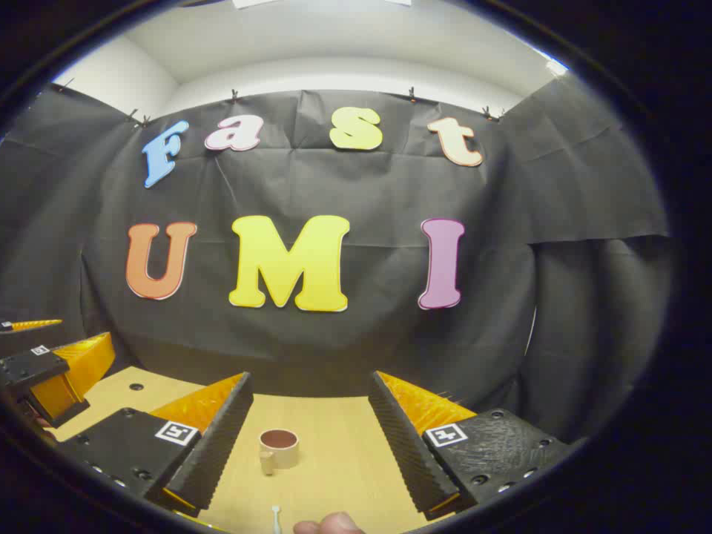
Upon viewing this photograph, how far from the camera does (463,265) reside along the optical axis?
0.703 meters

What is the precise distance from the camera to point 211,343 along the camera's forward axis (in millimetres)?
585

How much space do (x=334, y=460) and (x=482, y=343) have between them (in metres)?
0.606

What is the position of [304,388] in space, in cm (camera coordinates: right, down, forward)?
(-13.8, 40.1, 62.3)

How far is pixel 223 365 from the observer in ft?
1.917

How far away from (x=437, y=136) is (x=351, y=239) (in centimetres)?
56.8

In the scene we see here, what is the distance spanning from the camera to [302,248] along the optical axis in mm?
640

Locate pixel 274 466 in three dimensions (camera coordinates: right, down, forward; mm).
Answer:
(-128, 419, 287)

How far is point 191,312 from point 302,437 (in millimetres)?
505

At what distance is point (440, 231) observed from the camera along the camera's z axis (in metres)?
0.701

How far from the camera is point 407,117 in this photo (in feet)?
2.421

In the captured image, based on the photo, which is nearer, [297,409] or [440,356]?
[297,409]

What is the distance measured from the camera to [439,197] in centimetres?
71.5

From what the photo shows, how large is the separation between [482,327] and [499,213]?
0.439m

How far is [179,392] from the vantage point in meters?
0.499

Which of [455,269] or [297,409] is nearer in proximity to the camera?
[297,409]
